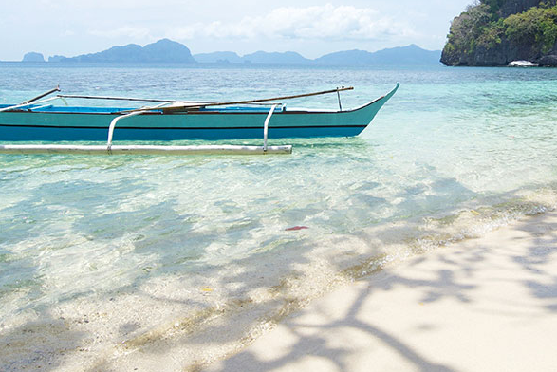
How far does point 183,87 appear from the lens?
40757mm

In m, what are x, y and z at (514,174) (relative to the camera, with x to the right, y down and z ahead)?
(3.55, -0.19, 7.34)

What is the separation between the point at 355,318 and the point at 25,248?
343 centimetres

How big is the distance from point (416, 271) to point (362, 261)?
55 cm

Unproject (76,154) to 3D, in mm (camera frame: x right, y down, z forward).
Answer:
(-3705, -676, 10192)

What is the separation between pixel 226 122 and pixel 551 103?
1681 centimetres

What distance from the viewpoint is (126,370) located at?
280cm

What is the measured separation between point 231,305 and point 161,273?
3.10 ft

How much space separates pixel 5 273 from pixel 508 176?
6.22 meters

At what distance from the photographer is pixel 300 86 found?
48.3m

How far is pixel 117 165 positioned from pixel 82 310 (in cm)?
583

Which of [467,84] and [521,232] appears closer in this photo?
[521,232]

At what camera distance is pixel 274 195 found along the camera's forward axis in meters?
6.86

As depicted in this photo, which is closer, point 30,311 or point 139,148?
point 30,311

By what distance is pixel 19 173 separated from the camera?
875 centimetres

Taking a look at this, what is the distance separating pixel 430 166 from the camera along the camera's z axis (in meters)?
8.38

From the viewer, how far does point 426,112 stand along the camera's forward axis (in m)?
18.6

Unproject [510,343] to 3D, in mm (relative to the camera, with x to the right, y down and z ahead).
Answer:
(1164, 765, 2549)

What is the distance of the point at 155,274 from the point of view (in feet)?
14.0

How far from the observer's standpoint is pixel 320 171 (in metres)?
8.41

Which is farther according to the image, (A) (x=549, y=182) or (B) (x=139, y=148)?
(B) (x=139, y=148)

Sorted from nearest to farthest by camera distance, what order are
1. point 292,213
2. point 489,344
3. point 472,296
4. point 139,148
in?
1. point 489,344
2. point 472,296
3. point 292,213
4. point 139,148

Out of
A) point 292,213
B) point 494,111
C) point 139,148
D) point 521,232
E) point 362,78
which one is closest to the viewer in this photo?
point 521,232
